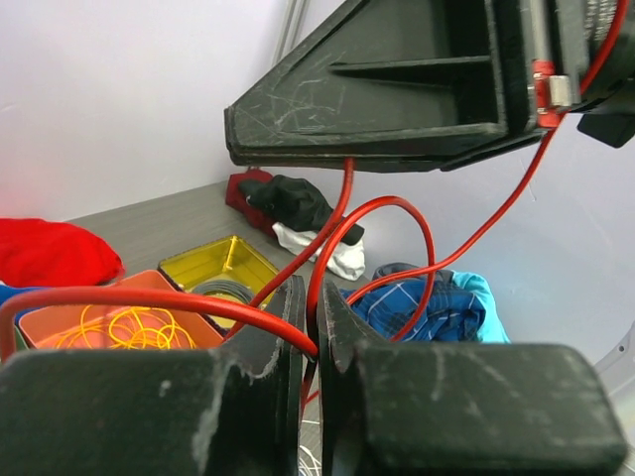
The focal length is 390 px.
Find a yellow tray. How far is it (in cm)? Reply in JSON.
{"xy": [228, 258], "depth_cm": 73.8}
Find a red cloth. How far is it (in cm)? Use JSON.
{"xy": [43, 253], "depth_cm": 54.3}
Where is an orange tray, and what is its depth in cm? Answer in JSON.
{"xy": [43, 326], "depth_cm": 48.5}
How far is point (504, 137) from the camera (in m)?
0.120
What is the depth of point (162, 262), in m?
0.610
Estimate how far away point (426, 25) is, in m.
0.128
